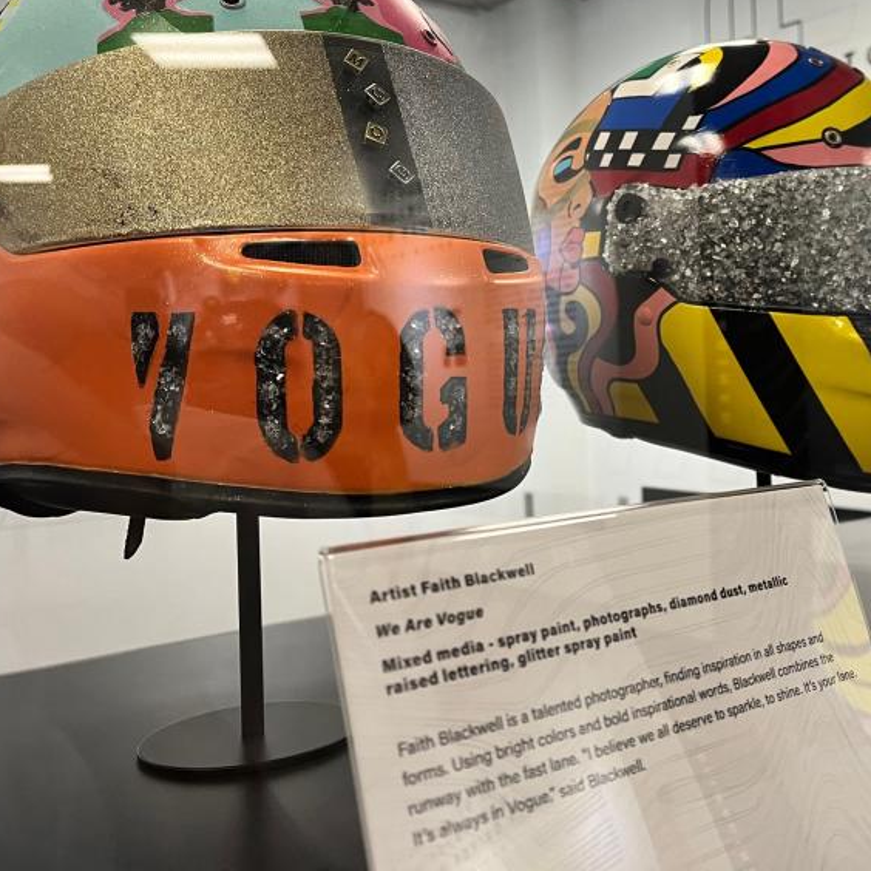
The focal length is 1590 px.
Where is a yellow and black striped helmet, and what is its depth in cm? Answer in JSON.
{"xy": [762, 272], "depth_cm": 91.1}
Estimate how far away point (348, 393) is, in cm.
70.2
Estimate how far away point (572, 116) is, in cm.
91.6
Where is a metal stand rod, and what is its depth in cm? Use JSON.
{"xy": [254, 715], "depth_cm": 78.0}
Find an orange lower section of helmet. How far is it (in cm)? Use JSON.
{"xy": [237, 368], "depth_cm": 69.1}
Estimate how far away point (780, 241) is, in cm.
91.2
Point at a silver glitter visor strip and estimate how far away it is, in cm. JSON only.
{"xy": [232, 147], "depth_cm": 70.1}
